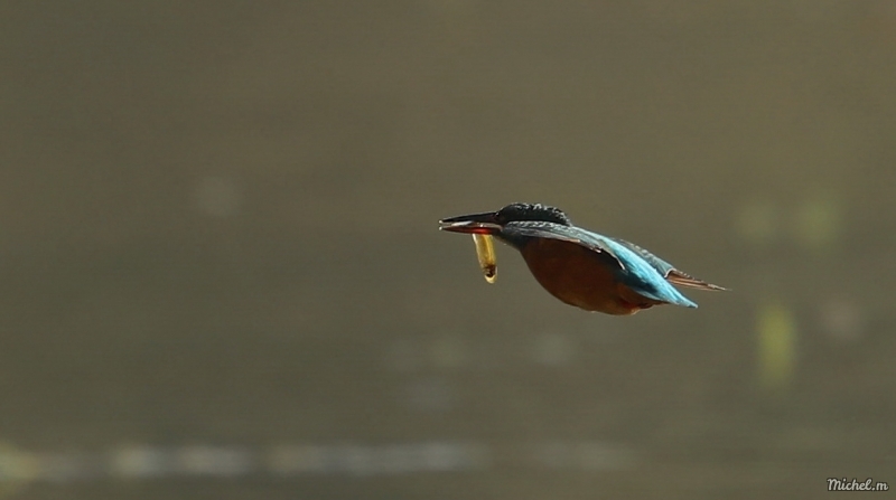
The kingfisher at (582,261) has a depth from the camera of 0.92 m.
